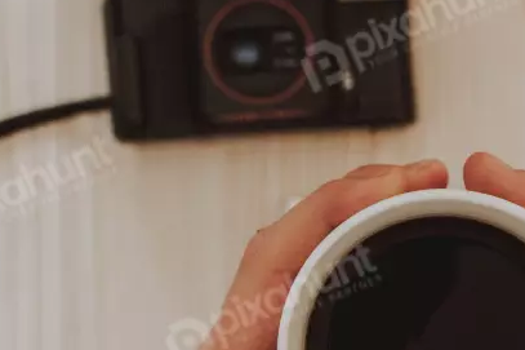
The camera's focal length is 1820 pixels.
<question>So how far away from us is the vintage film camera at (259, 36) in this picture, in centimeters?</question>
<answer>It's roughly 66.1 centimeters from the lens.</answer>
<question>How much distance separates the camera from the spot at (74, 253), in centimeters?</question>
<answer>67.7 centimeters or so.</answer>
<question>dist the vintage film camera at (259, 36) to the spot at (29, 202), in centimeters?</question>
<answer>Around 10.6 centimeters.</answer>
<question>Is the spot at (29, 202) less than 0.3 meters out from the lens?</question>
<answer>no</answer>
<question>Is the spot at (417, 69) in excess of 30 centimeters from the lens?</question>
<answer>yes</answer>
